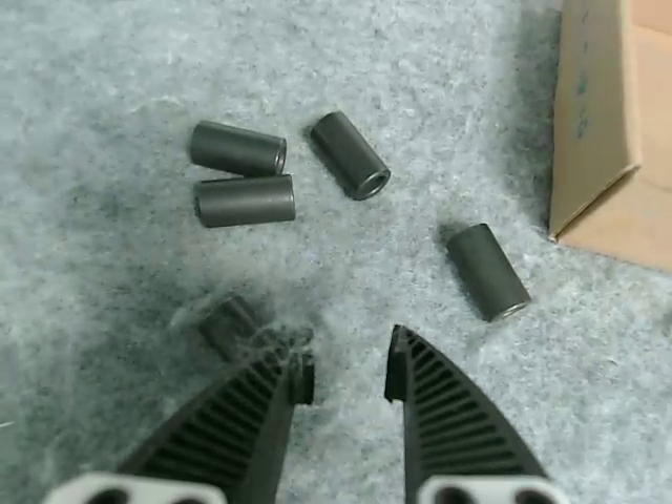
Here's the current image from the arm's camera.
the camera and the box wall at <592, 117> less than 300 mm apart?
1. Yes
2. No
1. Yes
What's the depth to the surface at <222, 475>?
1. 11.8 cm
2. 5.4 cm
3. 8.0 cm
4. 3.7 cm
3. 8.0 cm
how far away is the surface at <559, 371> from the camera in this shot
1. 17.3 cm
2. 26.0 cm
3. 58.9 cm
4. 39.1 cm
1. 17.3 cm
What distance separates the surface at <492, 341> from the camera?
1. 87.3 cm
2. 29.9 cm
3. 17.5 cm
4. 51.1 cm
3. 17.5 cm
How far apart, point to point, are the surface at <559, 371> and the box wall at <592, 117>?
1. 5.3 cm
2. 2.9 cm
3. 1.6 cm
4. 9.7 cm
4. 9.7 cm
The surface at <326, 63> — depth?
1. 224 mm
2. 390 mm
1. 224 mm
